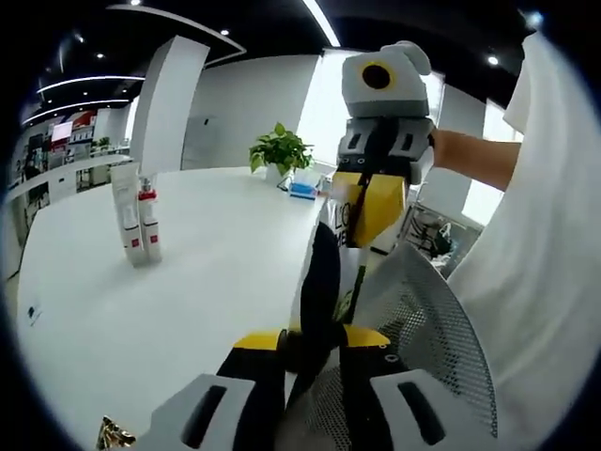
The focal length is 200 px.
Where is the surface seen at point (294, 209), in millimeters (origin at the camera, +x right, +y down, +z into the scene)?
(-61, -110, 771)

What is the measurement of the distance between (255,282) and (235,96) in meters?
3.208

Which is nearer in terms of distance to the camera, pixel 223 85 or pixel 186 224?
pixel 186 224

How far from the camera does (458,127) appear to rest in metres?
1.650

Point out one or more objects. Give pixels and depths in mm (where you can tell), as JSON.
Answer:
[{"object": "red cap", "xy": [146, 194], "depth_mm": 262}, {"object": "blue box", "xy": [302, 191], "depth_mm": 962}, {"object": "white mesh pouch", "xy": [423, 319]}, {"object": "potted plant", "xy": [280, 150], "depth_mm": 1032}, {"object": "white table", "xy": [216, 272], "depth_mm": 332}, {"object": "white tube", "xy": [126, 218]}]

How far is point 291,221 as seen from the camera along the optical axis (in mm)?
656

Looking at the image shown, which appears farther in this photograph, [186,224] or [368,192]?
[186,224]

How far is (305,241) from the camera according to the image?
543 mm

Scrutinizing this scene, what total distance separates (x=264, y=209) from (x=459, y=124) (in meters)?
2.586

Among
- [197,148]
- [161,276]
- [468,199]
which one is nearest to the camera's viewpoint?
[161,276]

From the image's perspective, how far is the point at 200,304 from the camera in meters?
0.255

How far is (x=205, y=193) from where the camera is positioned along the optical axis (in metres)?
0.728

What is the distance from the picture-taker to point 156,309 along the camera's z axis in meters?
0.212

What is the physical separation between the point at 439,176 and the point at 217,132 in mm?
3226

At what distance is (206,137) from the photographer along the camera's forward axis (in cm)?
264.4

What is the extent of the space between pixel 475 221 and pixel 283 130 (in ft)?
8.085

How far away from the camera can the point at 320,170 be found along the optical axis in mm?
2421

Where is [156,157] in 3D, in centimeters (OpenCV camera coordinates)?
(-203.3, -107.1, 188.0)
